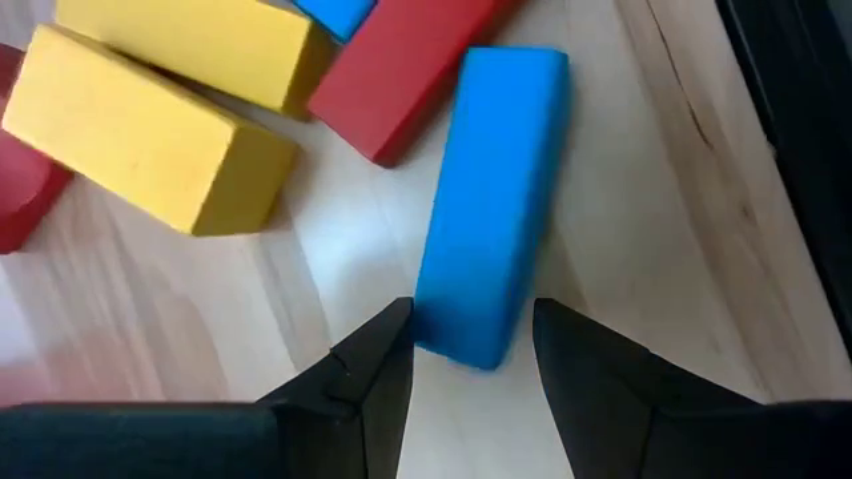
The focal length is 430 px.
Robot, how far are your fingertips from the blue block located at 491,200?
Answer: 3.1 cm.
